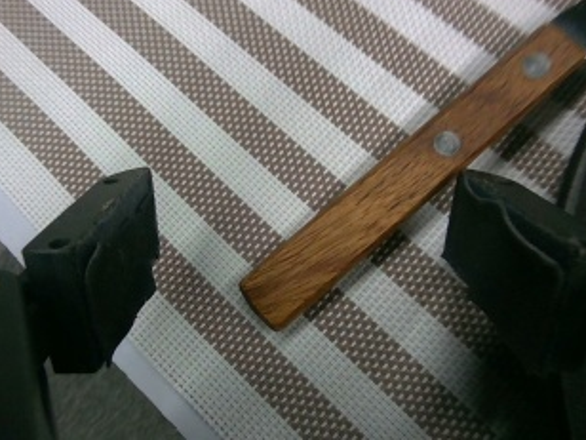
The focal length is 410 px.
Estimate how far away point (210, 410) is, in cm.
10.5
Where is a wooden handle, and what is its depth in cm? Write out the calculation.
Pixel: (299, 273)
Edges: (255, 311), (570, 40)
Size in the image = sqrt((570 - 255)**2 + (311 - 40)**2) = 416 px
Real size ~ 10.9 cm
Distance = focal length * real size / size in the image = 410 * 10.9 / 416 = 10.7 cm
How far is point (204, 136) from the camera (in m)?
0.121
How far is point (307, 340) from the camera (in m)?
0.106
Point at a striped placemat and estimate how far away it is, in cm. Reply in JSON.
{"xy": [250, 86], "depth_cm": 12.3}
